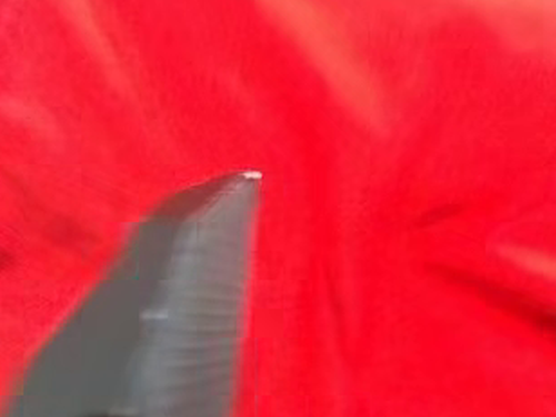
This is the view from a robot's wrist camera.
Pick the nearer of the surface at (372,53) and the surface at (165,289).
the surface at (165,289)

which of the surface at (203,233) and the surface at (508,293) does the camera see from farther away
the surface at (508,293)

Camera-to-surface at (244,260) range?
around 10 cm

How far into the scene is the surface at (432,78), counting from the camera?
around 18 cm

